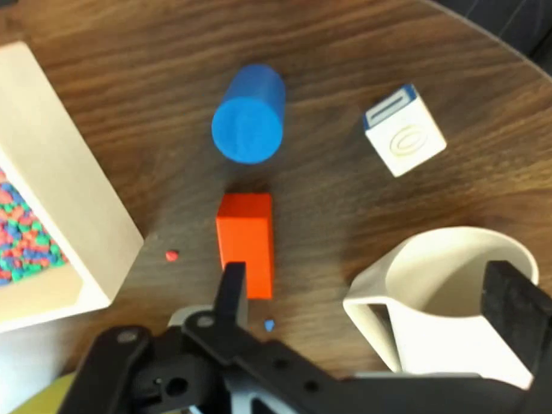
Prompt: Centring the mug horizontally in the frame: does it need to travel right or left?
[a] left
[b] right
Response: a

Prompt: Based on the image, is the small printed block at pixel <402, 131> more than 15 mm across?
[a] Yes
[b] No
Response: a

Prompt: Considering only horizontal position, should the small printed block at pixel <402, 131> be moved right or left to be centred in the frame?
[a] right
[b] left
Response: b

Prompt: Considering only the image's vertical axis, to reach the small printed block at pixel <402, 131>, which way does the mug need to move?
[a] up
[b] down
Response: a

